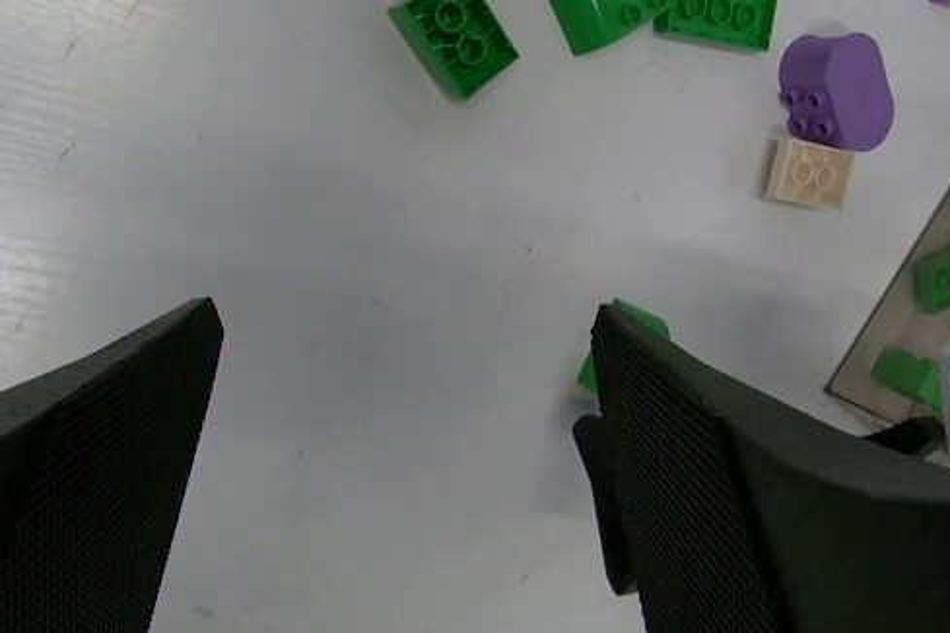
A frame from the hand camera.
If you slide a card upward over the picture from the bottom, which of the sorted green brick @ (717, 8) or the partly hidden green brick @ (908, 373) disappears sooner? Return JSON. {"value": "the partly hidden green brick"}
After turning the picture upside down, would the partly hidden green brick @ (908, 373) end up nearer the top edge than the bright green lego @ (445, 22)? Return JSON. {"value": "yes"}
Put a dot at the midpoint of the sorted green brick @ (717, 8) and the bright green lego @ (445, 22): is the bright green lego @ (445, 22) to the dot's right or left? Return JSON. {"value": "left"}
In a mirror-image copy of this photo, is the partly hidden green brick @ (908, 373) to the right or left of the bright green lego @ (445, 22)? Return JSON. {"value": "left"}
Looking at this photo directly, which side of the picture is the sorted green brick @ (717, 8) on, left or right? Return JSON. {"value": "right"}
